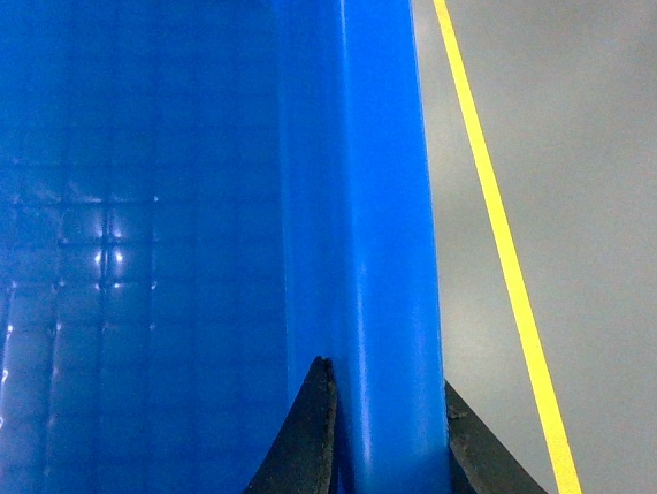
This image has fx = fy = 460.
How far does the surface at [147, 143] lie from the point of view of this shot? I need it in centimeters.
The surface at [147, 143] sits about 24.0 centimeters away.
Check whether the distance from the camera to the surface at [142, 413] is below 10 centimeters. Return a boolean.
false
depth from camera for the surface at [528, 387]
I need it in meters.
1.344 meters from the camera.
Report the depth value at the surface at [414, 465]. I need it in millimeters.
Estimated at 69 millimeters.
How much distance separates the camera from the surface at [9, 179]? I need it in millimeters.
It's 231 millimeters away.
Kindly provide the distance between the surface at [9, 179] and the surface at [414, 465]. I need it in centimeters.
Close to 24.5 centimeters.
